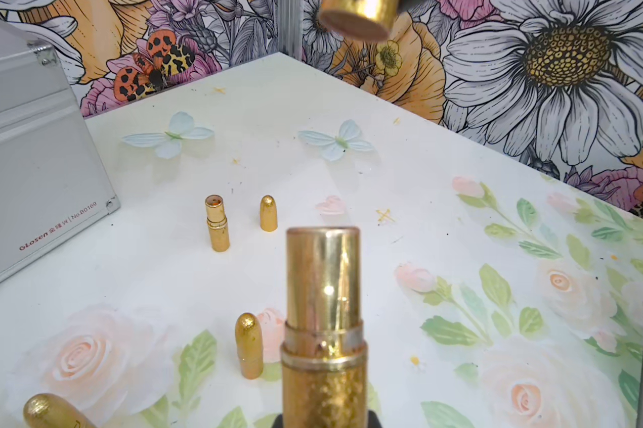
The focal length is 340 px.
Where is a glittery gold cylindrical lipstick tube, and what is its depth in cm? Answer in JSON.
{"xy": [324, 348], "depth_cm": 6.6}
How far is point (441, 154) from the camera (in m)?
0.532
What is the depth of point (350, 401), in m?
0.068
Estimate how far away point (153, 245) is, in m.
0.360
